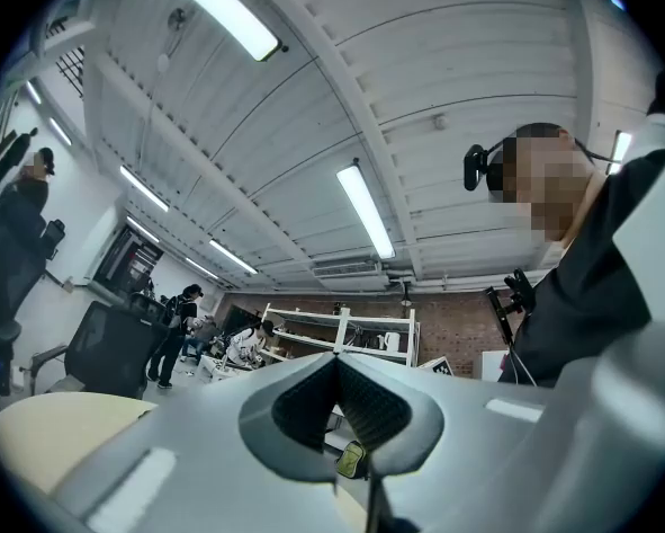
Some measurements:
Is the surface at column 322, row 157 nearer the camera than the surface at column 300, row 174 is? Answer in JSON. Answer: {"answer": true}
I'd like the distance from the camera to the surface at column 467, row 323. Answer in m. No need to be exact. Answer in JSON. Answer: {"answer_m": 2.1}
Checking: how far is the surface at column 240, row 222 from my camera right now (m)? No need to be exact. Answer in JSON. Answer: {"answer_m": 2.8}
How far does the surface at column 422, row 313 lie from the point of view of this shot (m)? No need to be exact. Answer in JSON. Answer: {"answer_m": 2.5}
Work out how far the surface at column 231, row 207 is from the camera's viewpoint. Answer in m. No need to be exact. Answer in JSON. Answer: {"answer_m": 2.5}
